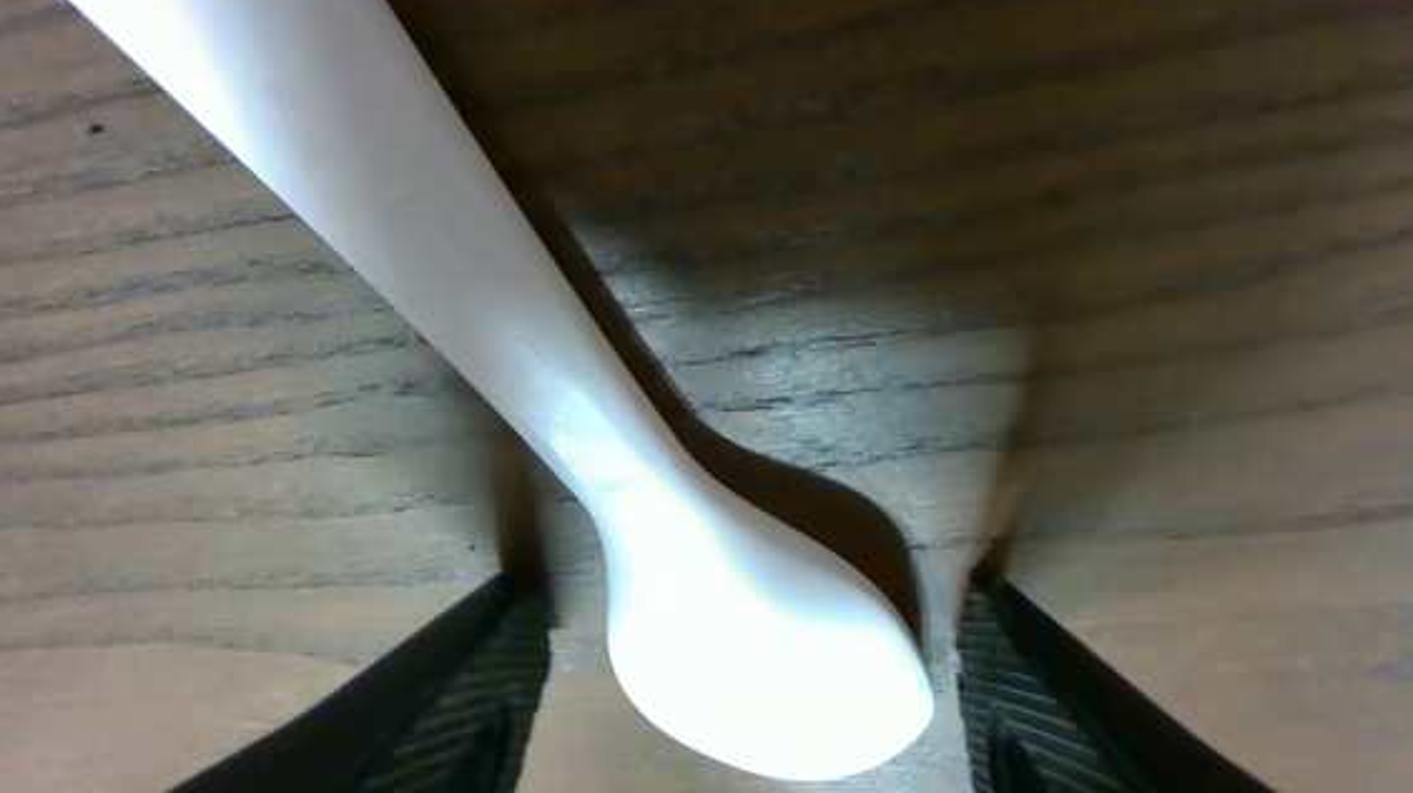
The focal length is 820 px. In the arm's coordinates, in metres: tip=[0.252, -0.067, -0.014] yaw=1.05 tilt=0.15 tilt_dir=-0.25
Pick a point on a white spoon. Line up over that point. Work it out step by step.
White spoon: at (764, 651)
Going straight down, the gripper lands at: (746, 636)
Gap right in the image ≈ 0.003 m
Gap up in the image ≈ -0.001 m
Image right, in the arm's axes = (cos(yaw), sin(yaw)) = (cos(1.05), sin(1.05)) = (0.498, 0.867)
Image up, in the arm's axes = (-sin(yaw), cos(yaw)) = (-0.867, 0.498)
Move = gap right · image right + gap up · image up = 0.003 · (0.498, 0.867) + (-0.001) · (-0.867, 0.498) = (0.002, 0.002) m
Target = tip + move = (0.252, -0.067) + (0.002, 0.002) = (0.254, -0.065) m
Length of the move = √(0.002² + 0.002²) = 0.003 m
Lined up to begin with (within 0.02 m)? 0.003 < 0.02, so yes
